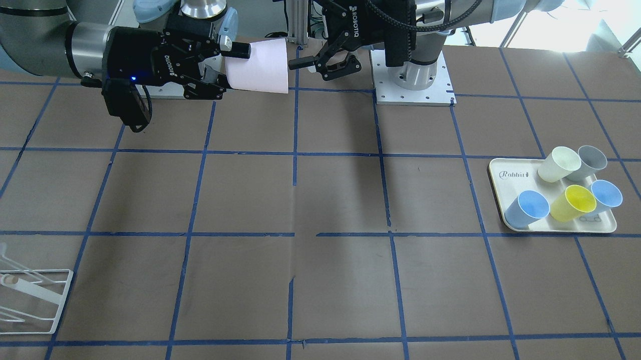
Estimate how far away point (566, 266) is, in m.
0.843
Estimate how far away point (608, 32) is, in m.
2.430
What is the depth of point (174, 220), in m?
0.858
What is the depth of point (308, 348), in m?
0.726
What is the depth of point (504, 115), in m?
1.082
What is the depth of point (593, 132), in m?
1.060
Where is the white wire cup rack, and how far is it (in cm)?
(30, 301), 74.4 cm
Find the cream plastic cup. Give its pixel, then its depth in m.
(562, 161), 0.939 m
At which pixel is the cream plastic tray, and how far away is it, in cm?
(511, 177), 96.1 cm
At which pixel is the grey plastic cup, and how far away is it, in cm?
(592, 161), 93.7 cm
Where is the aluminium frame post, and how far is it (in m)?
(298, 9), 1.087 m
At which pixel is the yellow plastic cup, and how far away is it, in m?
(577, 200), 0.882 m
